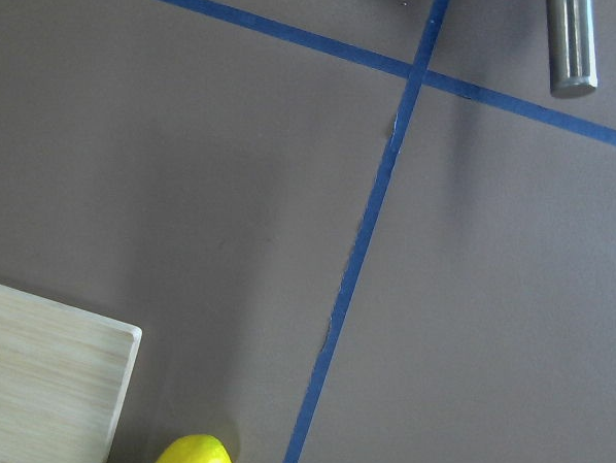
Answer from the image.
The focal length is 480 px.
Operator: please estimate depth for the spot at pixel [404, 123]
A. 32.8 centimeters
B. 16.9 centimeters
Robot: A.
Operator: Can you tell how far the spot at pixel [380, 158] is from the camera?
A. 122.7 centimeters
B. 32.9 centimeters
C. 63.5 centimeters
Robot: B.
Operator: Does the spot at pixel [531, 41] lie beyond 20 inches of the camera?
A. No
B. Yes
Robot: A.
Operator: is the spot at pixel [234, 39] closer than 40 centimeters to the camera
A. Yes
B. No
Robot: A.
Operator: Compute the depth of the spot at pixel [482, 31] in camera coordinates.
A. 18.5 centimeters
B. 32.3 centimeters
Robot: B.
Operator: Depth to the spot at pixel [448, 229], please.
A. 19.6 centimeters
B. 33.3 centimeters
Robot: B.
